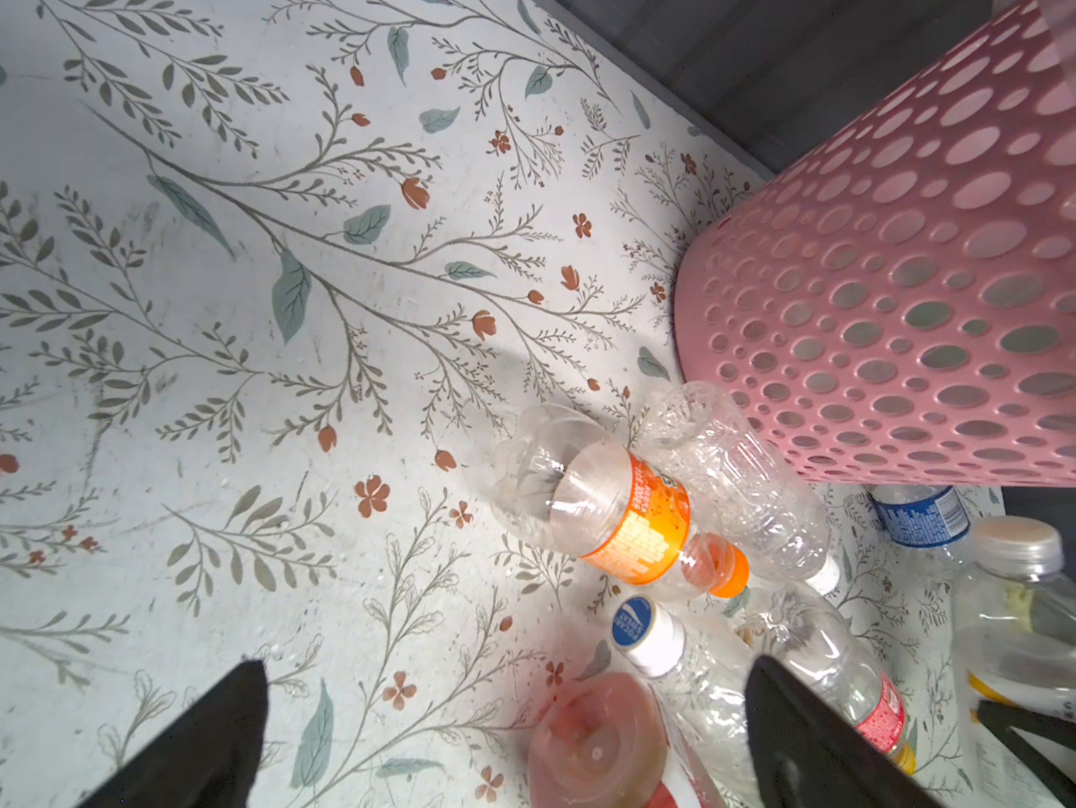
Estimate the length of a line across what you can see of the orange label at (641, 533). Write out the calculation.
True span ≈ 5.1 cm
Edge pixels: (620, 579), (668, 478)
Span in pixels = √((668 - 620)² + (579 - 478)²) = 112 px
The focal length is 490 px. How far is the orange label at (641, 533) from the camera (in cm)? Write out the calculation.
Depth = focal length · true span / span in pixels = 490 · 5.1 / 112 = 22.3 cm
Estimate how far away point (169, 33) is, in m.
0.212
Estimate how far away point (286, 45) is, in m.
0.239
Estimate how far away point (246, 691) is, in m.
0.088
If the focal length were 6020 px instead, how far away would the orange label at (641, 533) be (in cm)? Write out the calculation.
Depth = focal length · true span / span in pixels = 6020 · 5.1 / 112 = 274.1 cm
